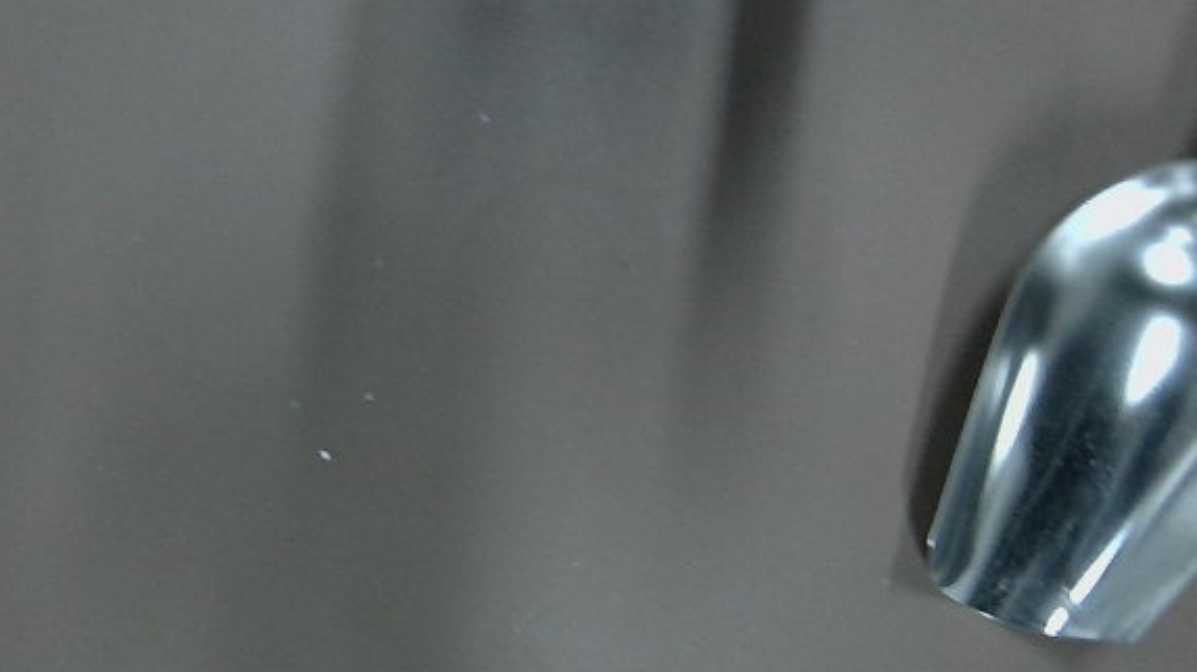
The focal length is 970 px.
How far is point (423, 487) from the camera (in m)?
0.309
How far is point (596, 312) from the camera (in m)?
0.309
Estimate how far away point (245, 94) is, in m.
0.308
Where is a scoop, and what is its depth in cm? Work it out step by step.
Position in the image: (1064, 526)
Edges: (1062, 222), (1062, 637)
Apparent span = 637 - 222 = 415 px
Real span ≈ 12.7 cm
Distance = focal length · real span / apparent span = 970 · 12.7 / 415 = 29.7 cm
